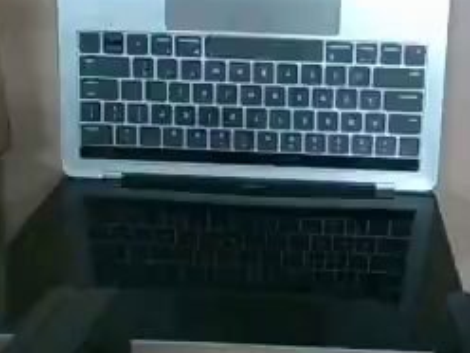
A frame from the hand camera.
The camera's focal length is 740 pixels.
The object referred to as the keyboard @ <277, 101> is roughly 27.3cm long.
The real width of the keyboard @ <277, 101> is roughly 10.0cm.
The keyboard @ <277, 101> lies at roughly 58.4cm from the camera.
